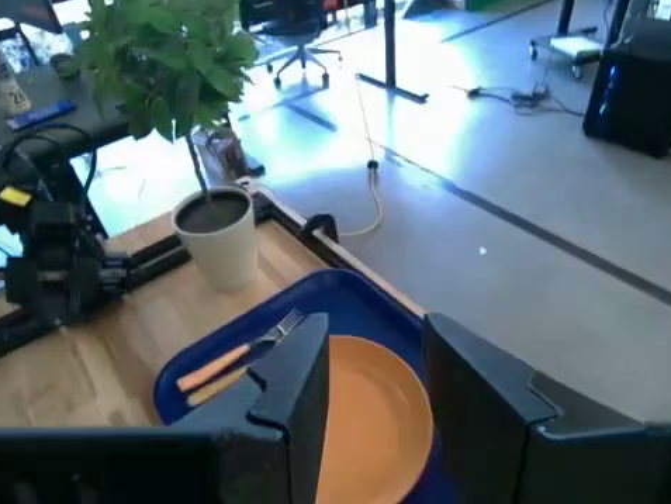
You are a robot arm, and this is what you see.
Judging by eye, the spot at pixel column 176, row 341 is 71.0 cm from the camera.
In terms of distance to the camera, between the spot at pixel column 0, row 278 and the spot at pixel column 183, row 320 the larger belongs to the spot at pixel column 183, row 320.
Relative to the camera, the spot at pixel column 448, row 123 sits at a depth of 310.3 cm.
Measured from the camera, the spot at pixel column 394, row 306 is 69.1 cm away.
Of the two, the spot at pixel column 355, row 192 and the spot at pixel column 657, row 258, the one nearest the camera is the spot at pixel column 657, row 258.
